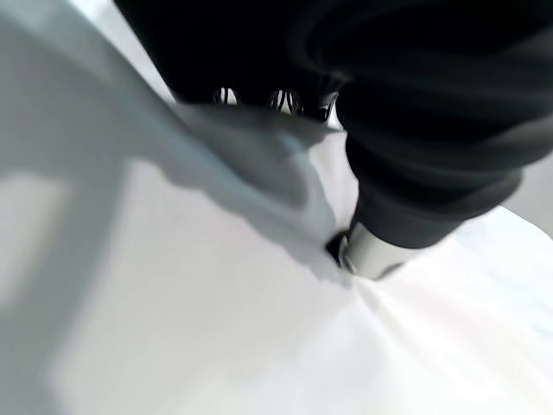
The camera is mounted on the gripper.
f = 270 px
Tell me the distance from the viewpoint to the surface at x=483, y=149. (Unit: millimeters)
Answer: about 89 mm
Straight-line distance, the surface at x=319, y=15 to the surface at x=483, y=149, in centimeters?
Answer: about 6.7 cm
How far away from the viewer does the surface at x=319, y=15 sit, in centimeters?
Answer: about 6.9 cm
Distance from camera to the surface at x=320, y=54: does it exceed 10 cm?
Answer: no
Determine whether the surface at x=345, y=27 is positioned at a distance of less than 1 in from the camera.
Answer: no
